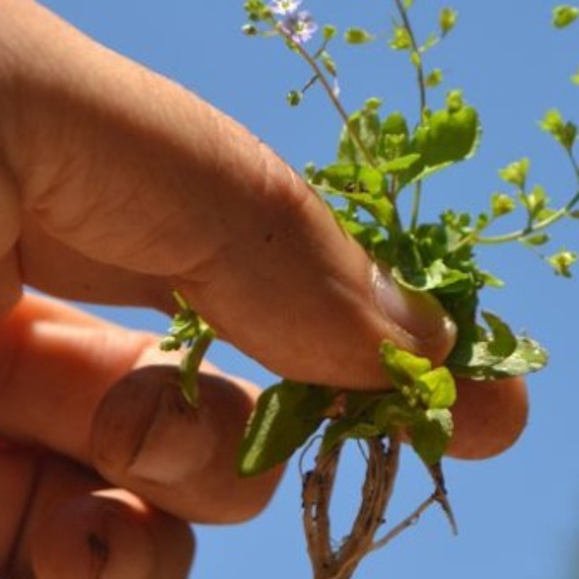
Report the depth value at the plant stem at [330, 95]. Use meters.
0.330 m
